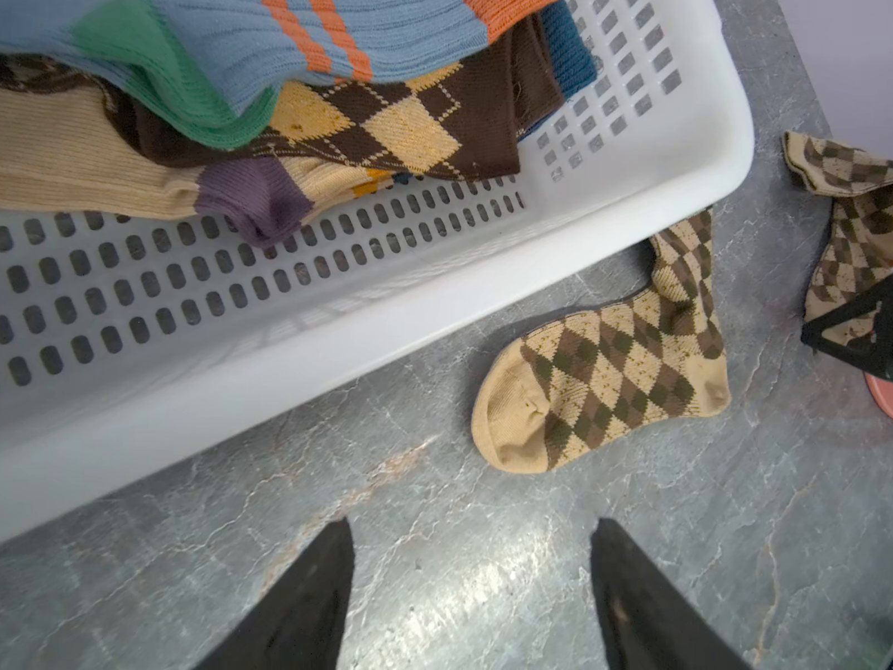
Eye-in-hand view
> If the gripper was sweeping leftward in the camera view to line up with the argyle sock at pixel column 624, row 366 and stopped now, which describes its error, stopped short or overshot?
overshot
> Someone facing the camera is told to glance toward the basket at pixel column 122, row 338. With 12 o'clock straight ahead, should they glance nearer 3 o'clock or 9 o'clock?
3 o'clock
> If I flick the argyle sock at pixel column 624, row 366 sideways toward whichever left-or-right border of the image is closest, does it go right or left?
right
